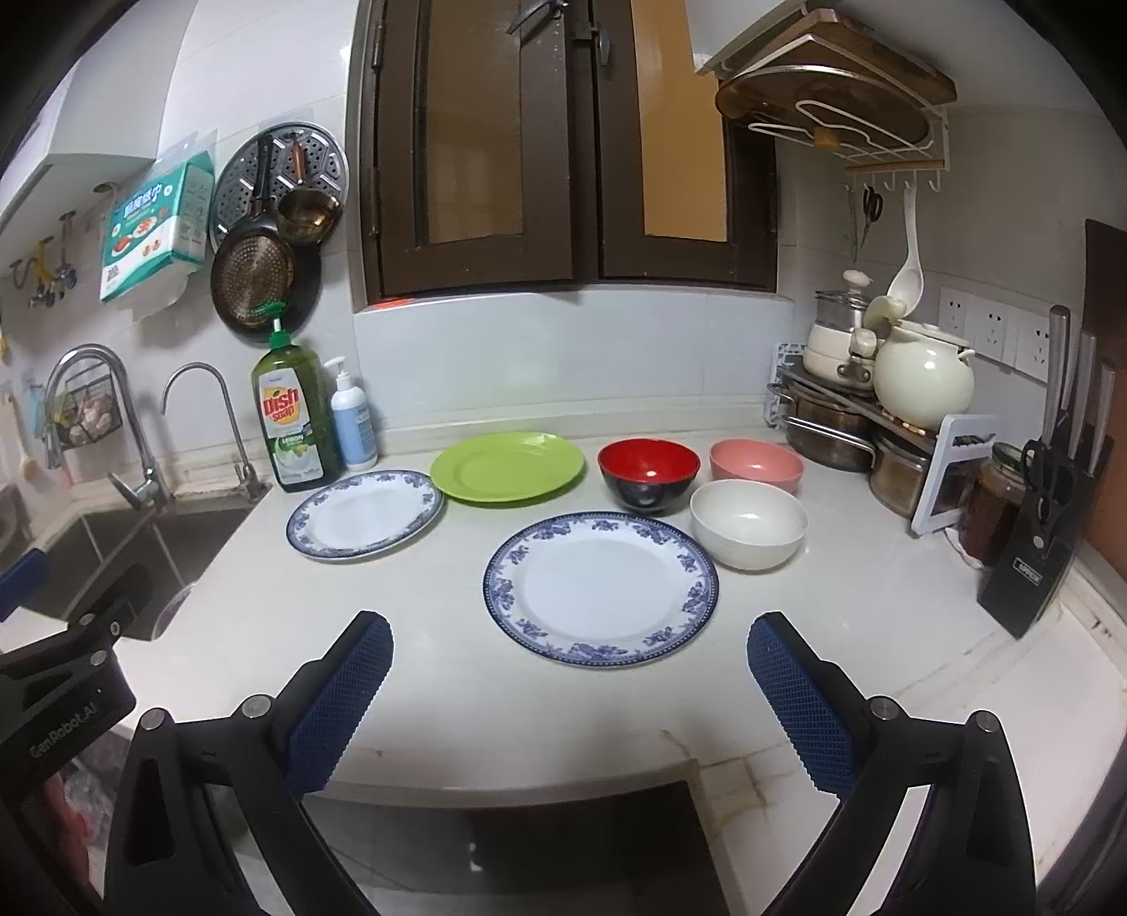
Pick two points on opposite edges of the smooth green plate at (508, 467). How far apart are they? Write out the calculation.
Real size ≈ 21.9 cm
Edges: (430, 469), (584, 469)
Size in the image = 584 − 430 = 154 px
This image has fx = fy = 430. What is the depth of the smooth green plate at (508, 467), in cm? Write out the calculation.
Distance = focal length × real size / size in the image = 430 × 21.9 / 154 = 61.1 cm
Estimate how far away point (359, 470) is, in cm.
63.8
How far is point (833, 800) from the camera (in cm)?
18.9
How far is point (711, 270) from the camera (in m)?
0.70
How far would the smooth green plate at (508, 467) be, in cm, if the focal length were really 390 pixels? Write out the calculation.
Distance = focal length × real size / size in the image = 390 × 21.9 / 154 = 55.5 cm
